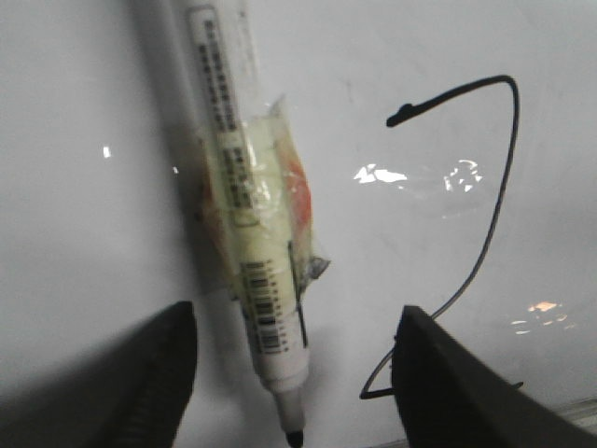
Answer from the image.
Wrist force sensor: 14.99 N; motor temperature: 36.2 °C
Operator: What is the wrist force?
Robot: The wrist force is 14.99 N.
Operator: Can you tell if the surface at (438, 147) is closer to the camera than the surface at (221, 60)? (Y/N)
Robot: N
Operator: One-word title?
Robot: Marker
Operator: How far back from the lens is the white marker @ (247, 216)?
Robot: 9.9 centimeters
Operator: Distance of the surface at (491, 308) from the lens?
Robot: 16.9 centimeters
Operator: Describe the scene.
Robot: A white, pen-like stick with dark printing and a black tip points down over a shiny pale surface, with clear wrap and a reddish patch partway along it. A thin, curving black line runs down the right side, near some bright glare. Two dark, blurry gripper fingers show at the bottom edge.
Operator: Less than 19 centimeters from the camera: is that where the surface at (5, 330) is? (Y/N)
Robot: Y
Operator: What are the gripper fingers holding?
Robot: Nothing that can be seen
